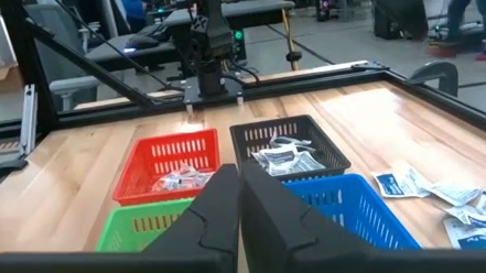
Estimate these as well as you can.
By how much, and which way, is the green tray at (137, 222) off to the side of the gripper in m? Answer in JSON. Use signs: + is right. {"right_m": -0.077}
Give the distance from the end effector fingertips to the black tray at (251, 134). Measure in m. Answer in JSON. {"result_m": 0.384}
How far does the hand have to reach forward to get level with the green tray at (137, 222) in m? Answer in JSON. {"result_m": 0.186}
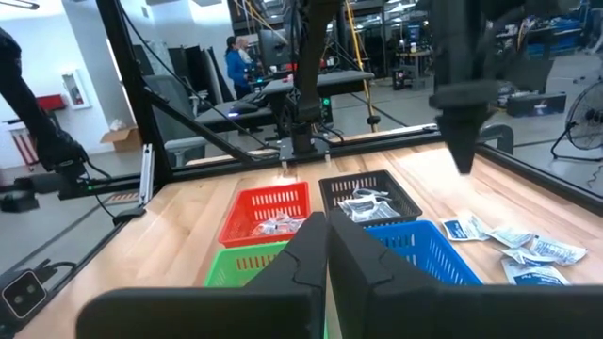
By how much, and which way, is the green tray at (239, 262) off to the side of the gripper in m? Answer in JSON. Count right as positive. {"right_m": -0.077}
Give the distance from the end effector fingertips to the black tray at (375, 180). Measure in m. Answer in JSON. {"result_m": 0.397}
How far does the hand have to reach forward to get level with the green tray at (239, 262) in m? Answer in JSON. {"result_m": 0.186}
